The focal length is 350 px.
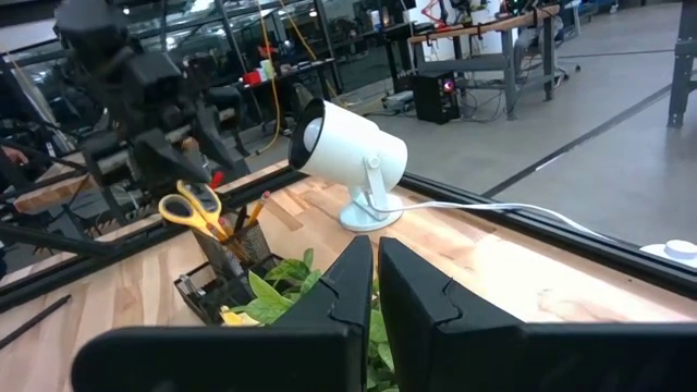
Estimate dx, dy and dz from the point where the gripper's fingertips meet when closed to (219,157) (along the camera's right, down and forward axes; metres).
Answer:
(-0.156, -0.058, 0.295)

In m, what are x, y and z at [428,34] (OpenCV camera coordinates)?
(0.781, -1.513, 3.388)

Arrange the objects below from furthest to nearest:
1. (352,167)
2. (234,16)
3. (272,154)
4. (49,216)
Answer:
(234,16) > (272,154) > (49,216) > (352,167)

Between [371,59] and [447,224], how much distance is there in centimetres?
480.2

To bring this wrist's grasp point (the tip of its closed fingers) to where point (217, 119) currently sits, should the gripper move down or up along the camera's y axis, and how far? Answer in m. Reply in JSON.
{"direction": "up", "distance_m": 0.105}

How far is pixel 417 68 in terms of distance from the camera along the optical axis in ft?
12.420

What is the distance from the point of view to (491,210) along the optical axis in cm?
47.1

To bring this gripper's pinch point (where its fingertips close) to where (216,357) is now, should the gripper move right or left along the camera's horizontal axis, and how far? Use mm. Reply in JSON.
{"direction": "left", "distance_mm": 23}

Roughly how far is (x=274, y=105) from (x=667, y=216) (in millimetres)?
3487

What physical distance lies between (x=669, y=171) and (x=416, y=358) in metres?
2.545

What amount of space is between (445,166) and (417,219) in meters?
2.235

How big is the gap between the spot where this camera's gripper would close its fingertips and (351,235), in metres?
0.431

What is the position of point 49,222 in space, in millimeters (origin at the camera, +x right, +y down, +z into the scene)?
(-1215, 125, 1434)

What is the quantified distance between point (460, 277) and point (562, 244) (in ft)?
0.401

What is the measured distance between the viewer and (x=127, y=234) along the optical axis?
716mm

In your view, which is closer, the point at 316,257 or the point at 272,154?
the point at 316,257

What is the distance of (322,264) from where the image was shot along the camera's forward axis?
49.2 cm

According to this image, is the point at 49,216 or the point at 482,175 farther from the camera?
the point at 482,175

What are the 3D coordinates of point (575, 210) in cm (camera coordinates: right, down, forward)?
(117.8, 9.5, 181.6)

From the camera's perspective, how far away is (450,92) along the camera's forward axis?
3472 mm

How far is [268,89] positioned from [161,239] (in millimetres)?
3543

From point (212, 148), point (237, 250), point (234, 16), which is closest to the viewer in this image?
point (212, 148)

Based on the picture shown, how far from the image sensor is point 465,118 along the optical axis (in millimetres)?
3530

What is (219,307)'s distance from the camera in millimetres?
410

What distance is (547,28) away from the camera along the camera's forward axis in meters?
3.167

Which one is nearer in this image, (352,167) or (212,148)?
(212,148)

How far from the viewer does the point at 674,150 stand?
2.088m
